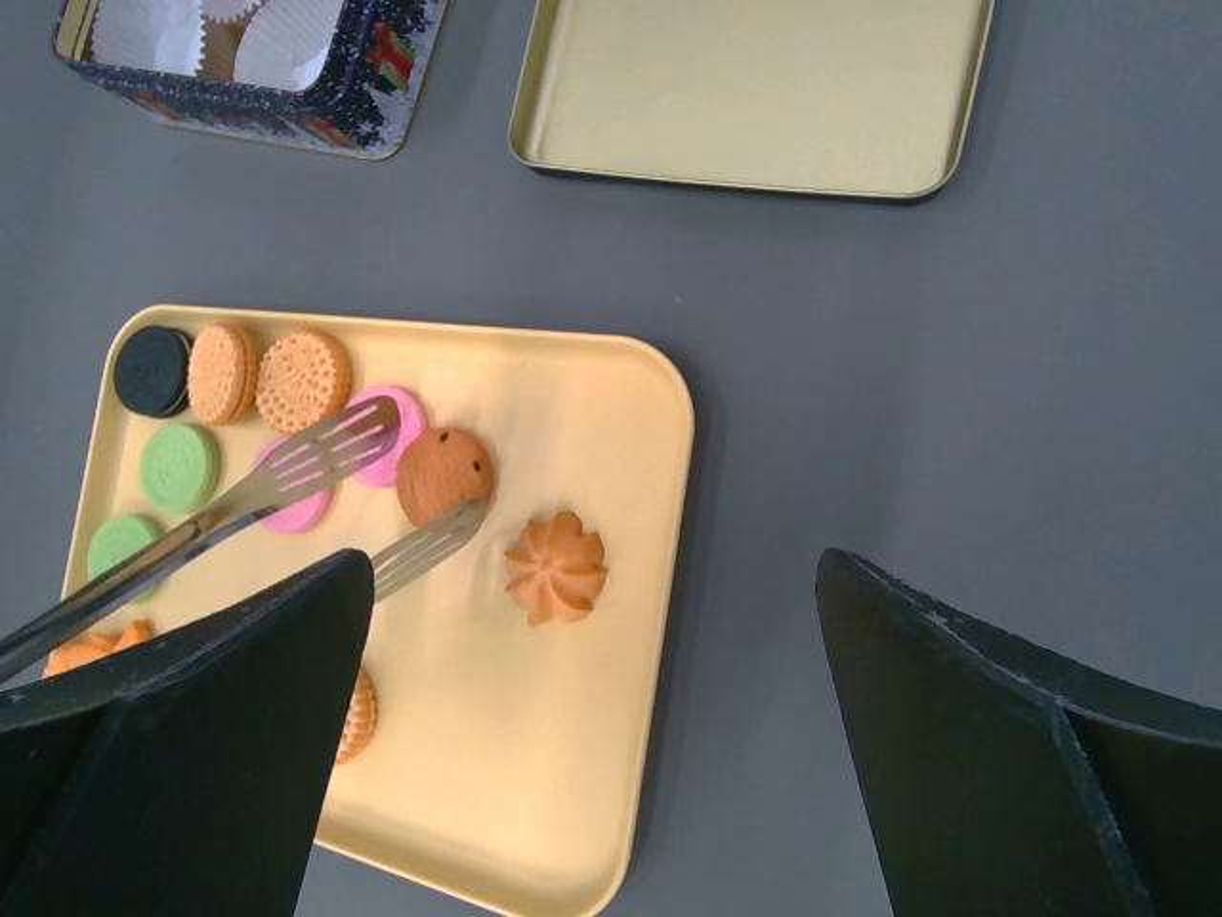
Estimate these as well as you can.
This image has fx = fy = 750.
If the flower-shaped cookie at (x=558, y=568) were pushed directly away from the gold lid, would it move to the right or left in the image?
left
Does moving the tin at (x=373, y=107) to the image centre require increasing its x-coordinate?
yes
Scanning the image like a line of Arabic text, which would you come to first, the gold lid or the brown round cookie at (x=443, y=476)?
the gold lid
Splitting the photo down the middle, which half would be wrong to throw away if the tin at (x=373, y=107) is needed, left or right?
left
